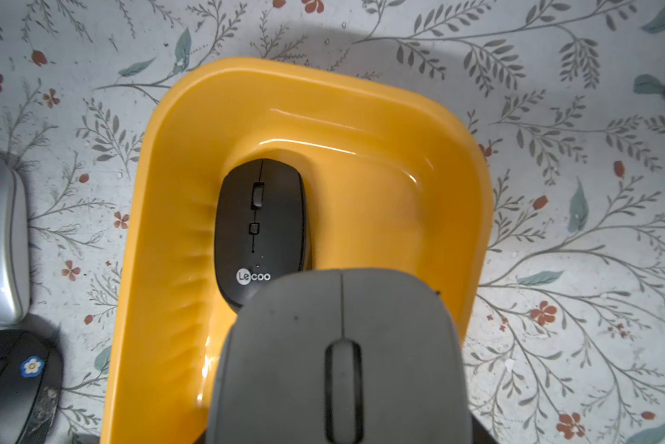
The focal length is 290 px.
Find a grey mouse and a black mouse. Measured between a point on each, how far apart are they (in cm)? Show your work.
Grey mouse: at (6, 269), depth ≈ 19.7 cm
Black mouse: at (263, 237), depth ≈ 17.2 cm
Offset in the image plane ≈ 18.5 cm
Depth offset = 19.7 − 17.2 = 2.5 cm
Straight-line distance = √(offset in the image plane² + depth offset²) = √(18.5² + 2.5²) = 18.7 cm
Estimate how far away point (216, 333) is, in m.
0.21
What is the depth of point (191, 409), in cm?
20.4
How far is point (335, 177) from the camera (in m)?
0.19
